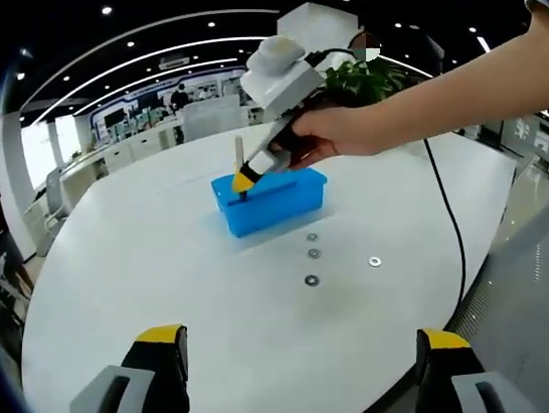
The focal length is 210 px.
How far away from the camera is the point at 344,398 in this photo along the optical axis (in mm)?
113

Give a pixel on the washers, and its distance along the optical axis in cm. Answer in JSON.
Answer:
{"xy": [313, 253], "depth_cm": 26.7}

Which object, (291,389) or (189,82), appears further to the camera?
(189,82)

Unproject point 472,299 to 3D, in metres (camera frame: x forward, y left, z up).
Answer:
(0.155, -0.236, -0.109)

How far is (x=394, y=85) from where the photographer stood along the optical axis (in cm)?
57.2

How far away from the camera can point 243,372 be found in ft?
0.481

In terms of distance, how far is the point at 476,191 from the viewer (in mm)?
364

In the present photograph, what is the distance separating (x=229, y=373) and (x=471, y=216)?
0.476 m

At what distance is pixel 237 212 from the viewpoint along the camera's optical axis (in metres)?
0.285

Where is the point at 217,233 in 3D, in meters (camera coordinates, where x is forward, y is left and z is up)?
(0.327, 0.091, -0.041)

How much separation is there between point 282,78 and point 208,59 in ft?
17.943

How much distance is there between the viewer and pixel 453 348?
0.052 meters

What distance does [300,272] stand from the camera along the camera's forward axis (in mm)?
242

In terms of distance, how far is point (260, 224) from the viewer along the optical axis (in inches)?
12.35

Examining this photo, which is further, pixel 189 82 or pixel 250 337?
pixel 189 82

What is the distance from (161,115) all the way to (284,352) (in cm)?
540.6

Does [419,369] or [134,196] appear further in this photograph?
[134,196]

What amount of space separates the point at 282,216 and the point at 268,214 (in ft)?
0.081
